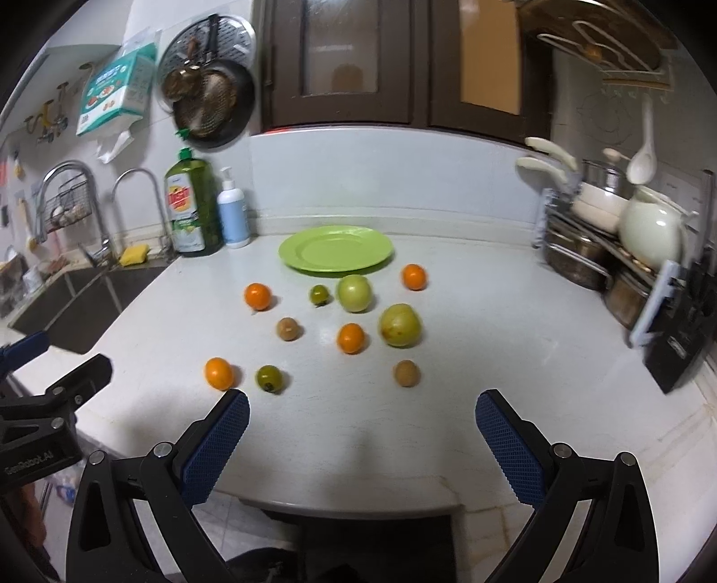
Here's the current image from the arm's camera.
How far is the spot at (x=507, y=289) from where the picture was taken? 44.5 cm
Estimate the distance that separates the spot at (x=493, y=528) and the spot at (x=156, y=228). 94.6 cm
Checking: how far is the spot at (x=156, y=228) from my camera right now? 62.2 cm
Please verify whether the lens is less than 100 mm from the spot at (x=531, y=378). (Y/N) N
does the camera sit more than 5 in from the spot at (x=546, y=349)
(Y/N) Y
